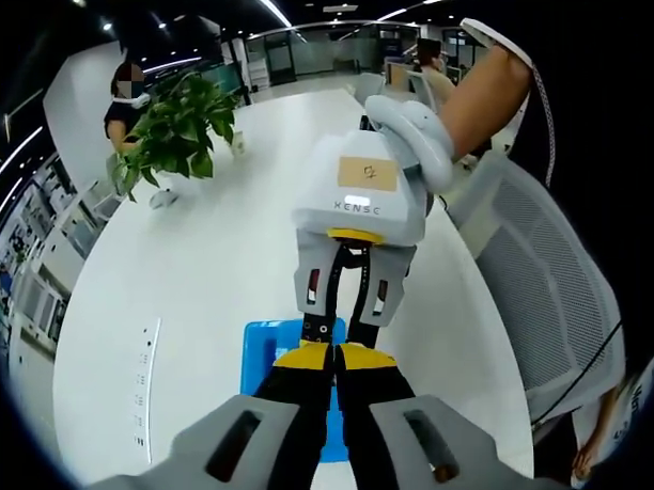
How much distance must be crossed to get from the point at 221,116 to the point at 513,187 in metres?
0.64

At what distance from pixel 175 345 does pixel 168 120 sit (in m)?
0.49

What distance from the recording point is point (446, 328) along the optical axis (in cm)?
26.5

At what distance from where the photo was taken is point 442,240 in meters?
0.36

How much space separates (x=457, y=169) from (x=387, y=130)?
2.08 meters

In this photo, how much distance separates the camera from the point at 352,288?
0.33 meters

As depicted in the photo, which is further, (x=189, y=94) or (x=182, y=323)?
(x=189, y=94)

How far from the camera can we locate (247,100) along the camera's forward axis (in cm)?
148.2

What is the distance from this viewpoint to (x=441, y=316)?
27.8 cm

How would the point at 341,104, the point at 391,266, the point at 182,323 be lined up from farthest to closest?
the point at 341,104 → the point at 182,323 → the point at 391,266

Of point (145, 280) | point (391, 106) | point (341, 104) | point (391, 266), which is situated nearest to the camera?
point (391, 106)

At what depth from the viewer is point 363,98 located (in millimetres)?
1007

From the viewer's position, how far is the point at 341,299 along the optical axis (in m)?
0.32

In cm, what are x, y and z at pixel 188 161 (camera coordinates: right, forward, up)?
(-34.1, 45.1, 20.3)

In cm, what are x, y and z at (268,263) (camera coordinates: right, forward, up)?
(-10.1, 38.0, -3.1)

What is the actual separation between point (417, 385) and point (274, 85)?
6566mm

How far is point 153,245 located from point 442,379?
67.0cm

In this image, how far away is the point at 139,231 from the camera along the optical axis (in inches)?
20.50

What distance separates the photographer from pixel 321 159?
101 millimetres

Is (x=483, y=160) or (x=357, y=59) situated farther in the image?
(x=357, y=59)

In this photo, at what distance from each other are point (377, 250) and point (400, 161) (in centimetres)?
6.9

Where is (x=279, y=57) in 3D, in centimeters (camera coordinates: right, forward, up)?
(-125.0, 417.9, 480.1)

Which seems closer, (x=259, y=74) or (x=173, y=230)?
(x=173, y=230)
